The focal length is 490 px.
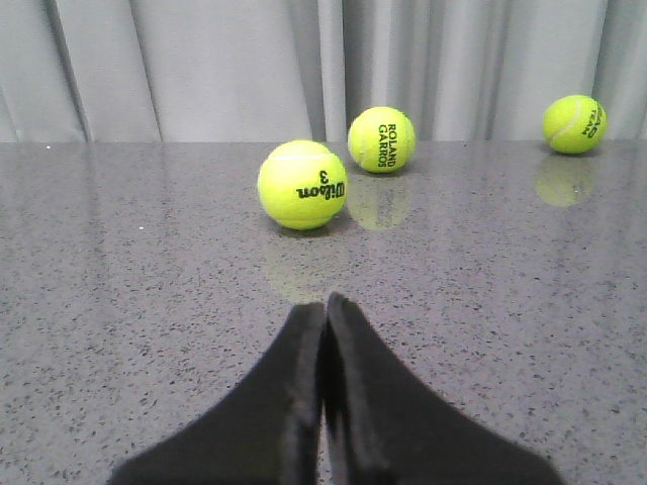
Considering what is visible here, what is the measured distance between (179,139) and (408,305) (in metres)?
0.46

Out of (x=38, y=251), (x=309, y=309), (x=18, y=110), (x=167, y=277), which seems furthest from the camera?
(x=18, y=110)

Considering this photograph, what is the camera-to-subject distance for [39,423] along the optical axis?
209 mm

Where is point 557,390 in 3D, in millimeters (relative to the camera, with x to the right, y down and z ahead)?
(103, 76, 221)

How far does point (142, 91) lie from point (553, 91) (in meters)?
0.51

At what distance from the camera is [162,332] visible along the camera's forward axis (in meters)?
0.27

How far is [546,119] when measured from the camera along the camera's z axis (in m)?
0.56

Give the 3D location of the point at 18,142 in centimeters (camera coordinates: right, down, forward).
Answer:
(-40.0, -10.1, 65.4)

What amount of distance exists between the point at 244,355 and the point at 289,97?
1.429 ft

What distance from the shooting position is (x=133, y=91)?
61.9 cm

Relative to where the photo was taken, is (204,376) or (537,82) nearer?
(204,376)

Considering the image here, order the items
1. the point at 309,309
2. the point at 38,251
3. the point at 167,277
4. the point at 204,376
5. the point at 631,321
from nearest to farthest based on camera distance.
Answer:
the point at 309,309 → the point at 204,376 → the point at 631,321 → the point at 167,277 → the point at 38,251

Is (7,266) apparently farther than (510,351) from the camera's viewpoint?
Yes

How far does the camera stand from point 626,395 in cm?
21.7

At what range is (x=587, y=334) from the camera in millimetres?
258

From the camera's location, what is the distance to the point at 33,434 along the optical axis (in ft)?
0.67

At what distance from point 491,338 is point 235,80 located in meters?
0.47

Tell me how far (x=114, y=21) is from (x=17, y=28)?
0.11m

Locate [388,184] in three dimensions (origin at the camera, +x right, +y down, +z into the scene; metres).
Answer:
(0.063, -0.035, 0.485)

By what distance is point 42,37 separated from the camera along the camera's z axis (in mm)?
587

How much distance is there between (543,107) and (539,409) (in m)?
0.51

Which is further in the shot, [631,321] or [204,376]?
[631,321]

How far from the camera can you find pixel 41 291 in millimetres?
308
